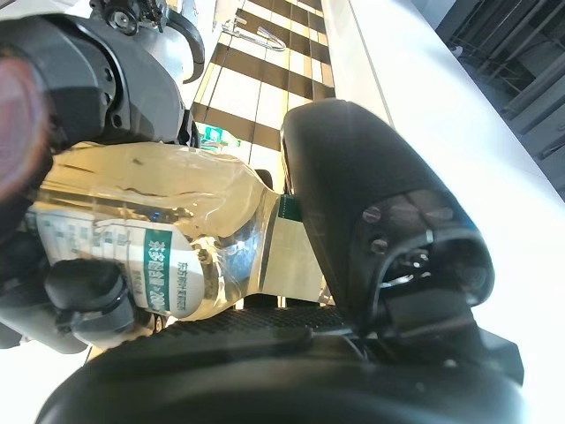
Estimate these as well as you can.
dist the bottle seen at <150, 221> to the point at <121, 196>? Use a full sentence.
A string stretched from the bottle seen at <150, 221> to the point at <121, 196> would measure 1 cm.
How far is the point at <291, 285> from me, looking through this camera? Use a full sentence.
Relative to the camera, the point at <291, 285> sits at a depth of 9 cm.
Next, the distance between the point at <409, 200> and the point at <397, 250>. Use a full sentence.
The distance of the point at <409, 200> from the point at <397, 250> is about 1 cm.
